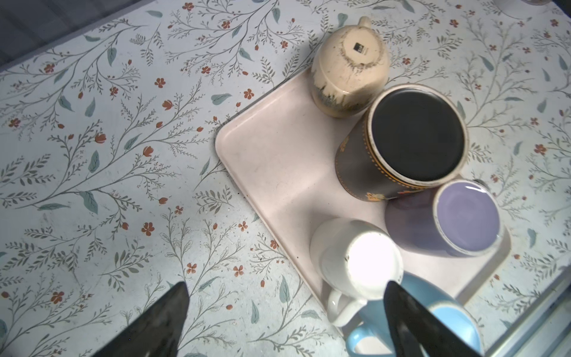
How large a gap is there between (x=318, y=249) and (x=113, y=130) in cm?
34.0

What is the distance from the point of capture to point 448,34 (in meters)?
0.365

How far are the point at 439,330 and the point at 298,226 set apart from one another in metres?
0.221

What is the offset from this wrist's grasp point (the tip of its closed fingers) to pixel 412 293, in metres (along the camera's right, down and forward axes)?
(0.121, 0.052, 0.094)

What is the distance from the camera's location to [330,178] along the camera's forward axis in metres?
0.299

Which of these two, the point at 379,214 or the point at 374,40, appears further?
the point at 379,214

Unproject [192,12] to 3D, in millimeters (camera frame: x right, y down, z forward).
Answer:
(-161, -272, 349)

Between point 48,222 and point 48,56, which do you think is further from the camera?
point 48,56

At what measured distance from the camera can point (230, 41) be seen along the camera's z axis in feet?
1.119

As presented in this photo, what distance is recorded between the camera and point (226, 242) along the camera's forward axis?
0.907 ft

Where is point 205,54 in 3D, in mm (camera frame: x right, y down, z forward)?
(-133, -194, 335)

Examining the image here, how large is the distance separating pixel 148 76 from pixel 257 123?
0.631 ft

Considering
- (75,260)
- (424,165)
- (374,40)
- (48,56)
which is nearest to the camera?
(424,165)

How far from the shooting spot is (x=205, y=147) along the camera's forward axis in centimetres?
30.3

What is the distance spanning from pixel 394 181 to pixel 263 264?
0.623 feet

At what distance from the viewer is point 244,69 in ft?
1.090

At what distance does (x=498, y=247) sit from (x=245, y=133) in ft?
1.310

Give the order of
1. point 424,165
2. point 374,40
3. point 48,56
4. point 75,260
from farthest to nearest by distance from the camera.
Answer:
point 48,56 → point 75,260 → point 374,40 → point 424,165

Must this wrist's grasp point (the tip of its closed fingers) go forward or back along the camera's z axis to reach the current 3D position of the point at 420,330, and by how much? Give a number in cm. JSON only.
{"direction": "back", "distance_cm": 2.5}

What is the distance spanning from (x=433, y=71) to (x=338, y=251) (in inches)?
13.92

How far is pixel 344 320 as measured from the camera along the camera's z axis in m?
0.210

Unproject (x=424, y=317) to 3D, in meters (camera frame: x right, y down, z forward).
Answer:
(0.050, 0.046, 0.071)

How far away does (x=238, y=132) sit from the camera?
1.007ft

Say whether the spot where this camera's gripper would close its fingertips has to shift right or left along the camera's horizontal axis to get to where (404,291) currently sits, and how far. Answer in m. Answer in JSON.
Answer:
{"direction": "right", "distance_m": 0.049}

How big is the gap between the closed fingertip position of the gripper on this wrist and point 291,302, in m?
0.199

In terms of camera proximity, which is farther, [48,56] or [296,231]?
[48,56]

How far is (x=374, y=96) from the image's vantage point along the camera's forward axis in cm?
26.5
